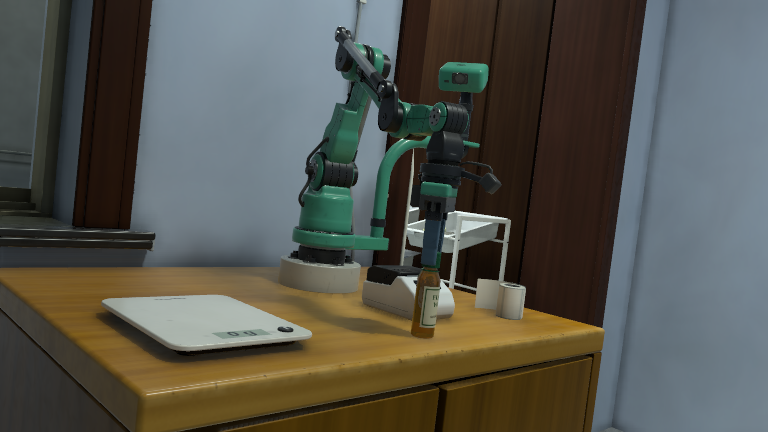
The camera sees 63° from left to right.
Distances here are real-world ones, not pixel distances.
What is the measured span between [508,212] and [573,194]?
303mm

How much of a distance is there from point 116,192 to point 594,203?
170.0 centimetres

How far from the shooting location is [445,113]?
0.799 meters

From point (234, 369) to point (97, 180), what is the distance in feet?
1.937

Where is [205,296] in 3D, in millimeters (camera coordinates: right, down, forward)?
(-238, 107, 843)

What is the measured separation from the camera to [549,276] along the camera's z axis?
7.827ft

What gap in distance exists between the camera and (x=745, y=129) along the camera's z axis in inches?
86.00

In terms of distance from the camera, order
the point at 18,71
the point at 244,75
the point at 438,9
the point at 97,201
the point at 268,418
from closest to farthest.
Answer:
the point at 268,418, the point at 97,201, the point at 244,75, the point at 18,71, the point at 438,9

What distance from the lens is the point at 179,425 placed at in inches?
21.39

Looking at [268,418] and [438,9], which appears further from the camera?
[438,9]

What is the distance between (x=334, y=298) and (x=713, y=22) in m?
1.966

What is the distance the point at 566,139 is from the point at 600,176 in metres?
0.202

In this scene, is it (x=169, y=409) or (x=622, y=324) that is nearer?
(x=169, y=409)

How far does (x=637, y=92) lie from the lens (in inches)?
90.91

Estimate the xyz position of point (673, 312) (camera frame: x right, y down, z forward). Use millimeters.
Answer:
(1067, 356, 2329)

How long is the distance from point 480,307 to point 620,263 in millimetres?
1460

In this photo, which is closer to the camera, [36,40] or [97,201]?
[97,201]

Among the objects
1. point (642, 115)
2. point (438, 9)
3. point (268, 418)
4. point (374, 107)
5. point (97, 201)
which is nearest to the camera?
point (268, 418)

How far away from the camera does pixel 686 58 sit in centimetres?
234.3

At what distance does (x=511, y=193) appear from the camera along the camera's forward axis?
2546mm

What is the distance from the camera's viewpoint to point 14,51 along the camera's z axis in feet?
5.245

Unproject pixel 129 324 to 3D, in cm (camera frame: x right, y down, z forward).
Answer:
(-29.3, 12.5, 72.6)

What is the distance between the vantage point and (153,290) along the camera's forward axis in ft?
3.047
